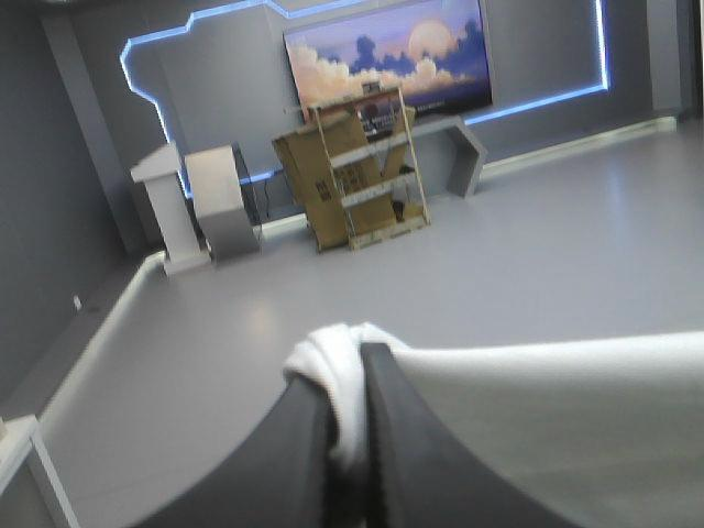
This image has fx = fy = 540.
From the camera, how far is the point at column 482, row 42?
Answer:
That's 223.7 in.
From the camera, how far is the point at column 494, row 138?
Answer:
That's 237.0 in.
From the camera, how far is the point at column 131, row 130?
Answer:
That's 215.5 in.
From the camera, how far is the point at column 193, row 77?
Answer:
That's 209.7 in.
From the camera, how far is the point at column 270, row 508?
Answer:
That's 2.4 in.
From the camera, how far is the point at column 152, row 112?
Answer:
That's 215.1 in.
